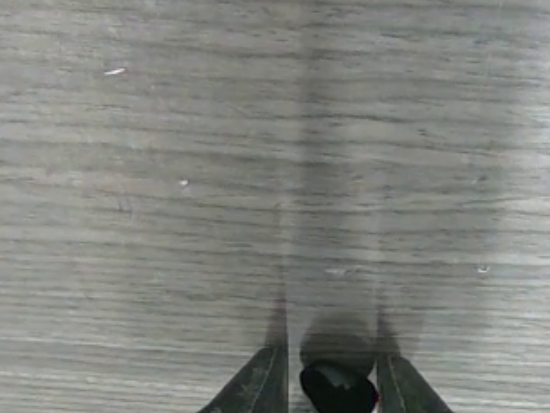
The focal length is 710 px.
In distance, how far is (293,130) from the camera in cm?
12.2

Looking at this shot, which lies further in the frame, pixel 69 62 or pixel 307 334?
pixel 307 334

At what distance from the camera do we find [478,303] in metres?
0.136

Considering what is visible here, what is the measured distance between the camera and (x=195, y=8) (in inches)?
4.49

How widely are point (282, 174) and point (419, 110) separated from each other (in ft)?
0.086

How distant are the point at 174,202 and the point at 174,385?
45 mm

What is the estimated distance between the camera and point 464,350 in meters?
0.142

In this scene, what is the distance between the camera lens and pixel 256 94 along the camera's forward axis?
12.0 cm

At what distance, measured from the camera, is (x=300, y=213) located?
0.130 m

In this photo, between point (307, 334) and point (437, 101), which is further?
point (307, 334)

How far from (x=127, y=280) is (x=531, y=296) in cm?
7.9

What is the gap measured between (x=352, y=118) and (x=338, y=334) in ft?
0.152

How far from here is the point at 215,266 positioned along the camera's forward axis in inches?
5.38

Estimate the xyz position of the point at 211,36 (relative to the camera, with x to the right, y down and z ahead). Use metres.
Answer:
(-0.010, -0.026, 0.116)

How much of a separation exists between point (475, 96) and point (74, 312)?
0.288 feet

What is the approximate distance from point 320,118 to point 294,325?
4.4 centimetres

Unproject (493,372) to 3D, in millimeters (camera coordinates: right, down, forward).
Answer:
(46, 35, 144)

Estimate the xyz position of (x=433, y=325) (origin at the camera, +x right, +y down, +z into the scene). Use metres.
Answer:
(0.032, 0.024, 0.139)

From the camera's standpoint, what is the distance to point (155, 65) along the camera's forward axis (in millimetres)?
119

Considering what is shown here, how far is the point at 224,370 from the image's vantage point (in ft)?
0.490
